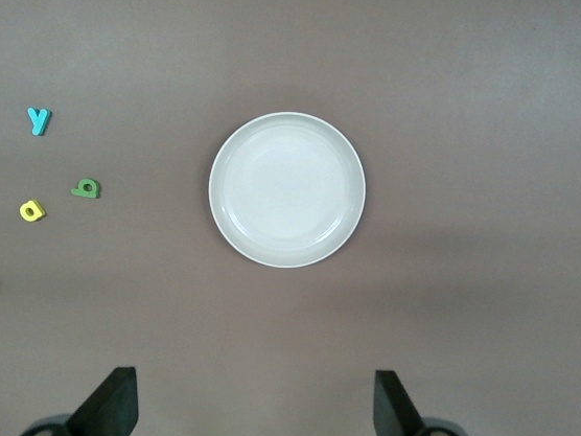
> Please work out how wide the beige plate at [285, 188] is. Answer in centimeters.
20.0
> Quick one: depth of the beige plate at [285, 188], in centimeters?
52.9
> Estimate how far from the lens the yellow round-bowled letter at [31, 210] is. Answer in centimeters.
53.2
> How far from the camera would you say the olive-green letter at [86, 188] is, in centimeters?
52.9
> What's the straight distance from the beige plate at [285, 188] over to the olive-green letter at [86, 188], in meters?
0.263
